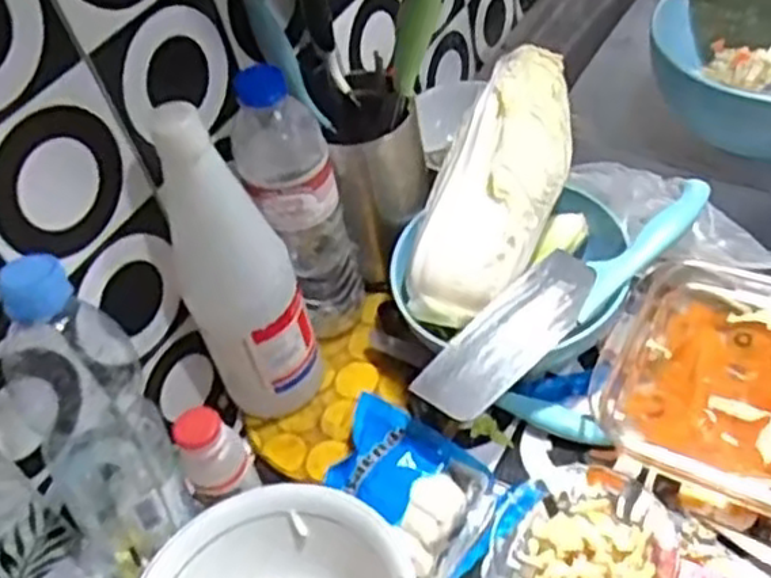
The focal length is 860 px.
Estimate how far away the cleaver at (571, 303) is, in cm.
60.5
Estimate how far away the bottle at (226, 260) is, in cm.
55.7
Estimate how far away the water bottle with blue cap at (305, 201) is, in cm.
60.8
